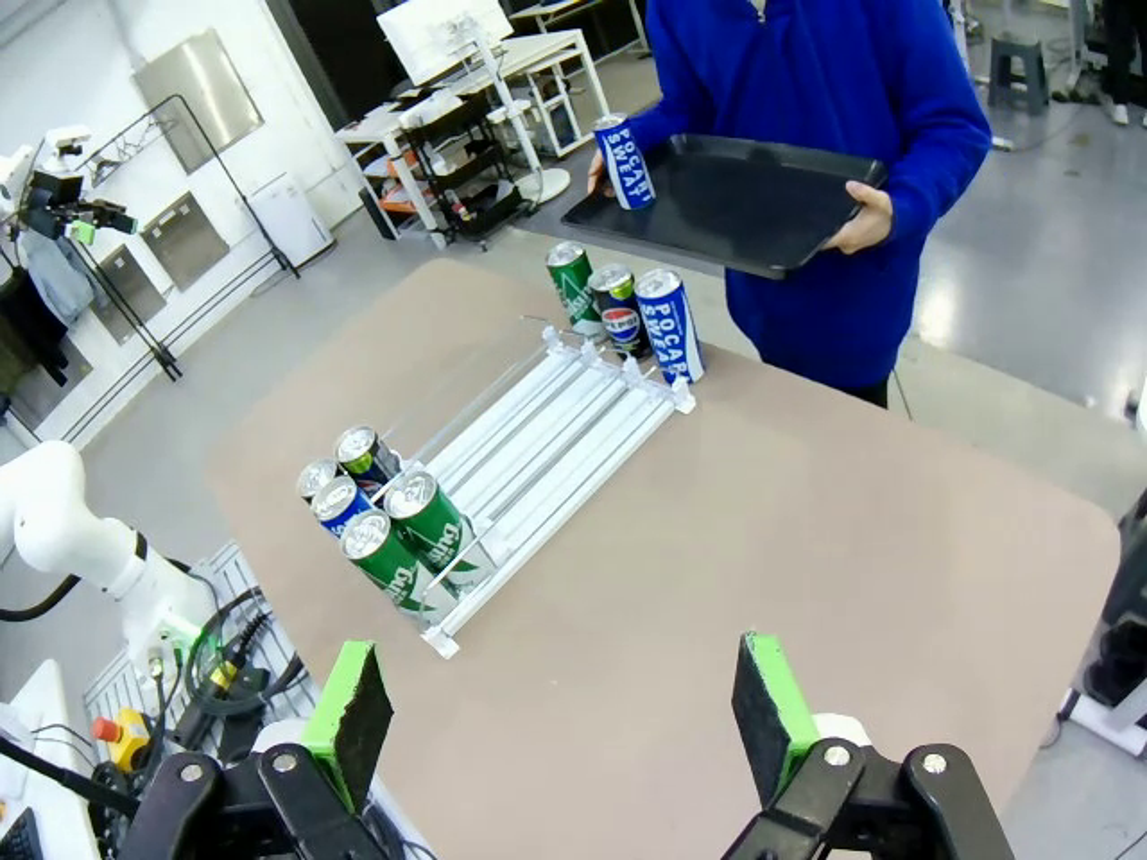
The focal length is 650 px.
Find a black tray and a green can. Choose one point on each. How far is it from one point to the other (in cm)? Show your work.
Black tray: pixel (742, 205), depth: about 73.3 cm
Green can: pixel (567, 264), depth: about 75.2 cm
Offset in the image plane: about 22.5 cm
Depth offset = 75.2 - 73.3 = 1.9 cm
Straight-line distance = sqrt(offset in the image plane^2 + depth offset^2) = sqrt(22.5^2 + 1.9^2) = 22.6 cm
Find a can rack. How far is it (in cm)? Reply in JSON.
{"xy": [567, 412], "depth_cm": 76.2}
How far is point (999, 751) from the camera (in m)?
0.372
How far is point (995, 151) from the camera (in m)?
2.422
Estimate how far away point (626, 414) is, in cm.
72.9
